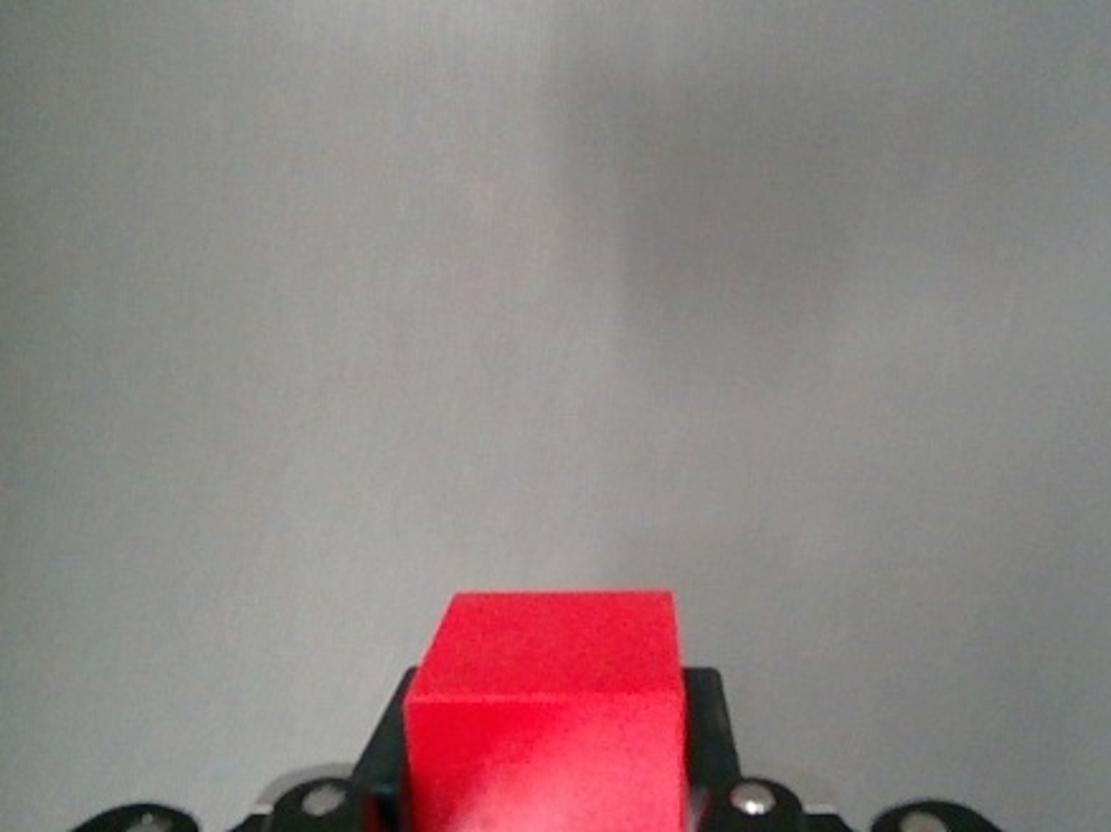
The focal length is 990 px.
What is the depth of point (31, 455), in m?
0.27
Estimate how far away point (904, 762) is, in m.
0.27
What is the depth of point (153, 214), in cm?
25.4
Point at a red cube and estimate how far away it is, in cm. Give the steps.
Position in the image: (546, 759)
Edge pixels: (407, 766), (688, 766)
Size in the image = 688 − 407 = 281 px
Real size ≈ 3.5 cm
Distance = focal length × real size ÷ size in the image = 990 × 3.5 ÷ 281 = 12.3 cm
